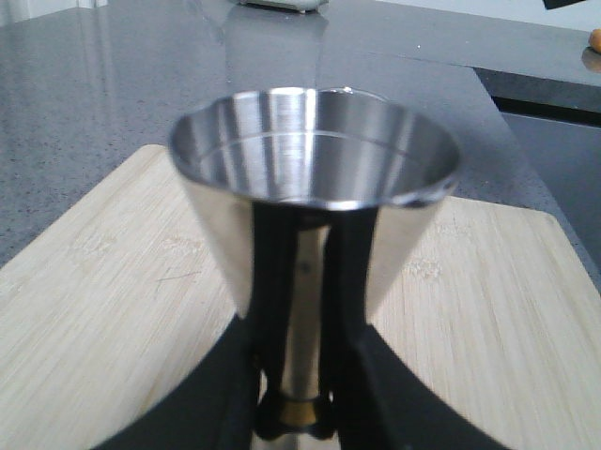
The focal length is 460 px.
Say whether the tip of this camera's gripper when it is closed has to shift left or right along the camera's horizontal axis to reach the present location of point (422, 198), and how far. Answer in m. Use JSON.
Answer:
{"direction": "right", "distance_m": 0.016}

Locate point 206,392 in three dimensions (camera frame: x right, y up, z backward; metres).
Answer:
(-0.015, -0.030, -0.075)

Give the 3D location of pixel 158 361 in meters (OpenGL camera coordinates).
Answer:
(-0.052, -0.057, -0.171)

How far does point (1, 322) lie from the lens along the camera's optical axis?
177 millimetres

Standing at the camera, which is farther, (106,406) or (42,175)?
(42,175)

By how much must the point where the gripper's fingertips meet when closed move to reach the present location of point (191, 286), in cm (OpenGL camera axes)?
(-4.9, -0.3, -9.0)

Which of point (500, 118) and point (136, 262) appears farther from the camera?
point (500, 118)

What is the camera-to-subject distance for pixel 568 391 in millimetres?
182

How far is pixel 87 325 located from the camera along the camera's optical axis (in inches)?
7.14

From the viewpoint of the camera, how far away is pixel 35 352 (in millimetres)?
168

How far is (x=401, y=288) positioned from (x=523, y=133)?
25.17 inches

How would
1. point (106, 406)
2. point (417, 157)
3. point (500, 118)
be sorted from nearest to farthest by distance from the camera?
point (417, 157) → point (106, 406) → point (500, 118)

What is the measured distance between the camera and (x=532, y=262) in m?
0.25

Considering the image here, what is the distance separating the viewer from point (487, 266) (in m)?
0.25

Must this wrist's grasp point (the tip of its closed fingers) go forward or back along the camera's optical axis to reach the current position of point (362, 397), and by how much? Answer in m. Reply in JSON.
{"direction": "back", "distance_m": 0.032}

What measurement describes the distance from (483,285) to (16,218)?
0.26 meters

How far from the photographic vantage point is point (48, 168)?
314 mm

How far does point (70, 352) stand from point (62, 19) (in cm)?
62.7

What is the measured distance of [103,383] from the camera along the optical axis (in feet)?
0.53

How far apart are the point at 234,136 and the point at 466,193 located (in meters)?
0.30

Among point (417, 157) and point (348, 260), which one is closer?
point (348, 260)

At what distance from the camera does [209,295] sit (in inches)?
7.99

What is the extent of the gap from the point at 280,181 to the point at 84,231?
0.17 metres

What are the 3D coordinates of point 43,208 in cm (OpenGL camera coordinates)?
(-15.1, -0.1, -27.4)

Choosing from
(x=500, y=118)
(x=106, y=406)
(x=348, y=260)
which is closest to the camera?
(x=348, y=260)

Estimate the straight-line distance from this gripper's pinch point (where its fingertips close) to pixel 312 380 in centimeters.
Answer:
2.8

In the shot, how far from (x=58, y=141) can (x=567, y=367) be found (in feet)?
1.15
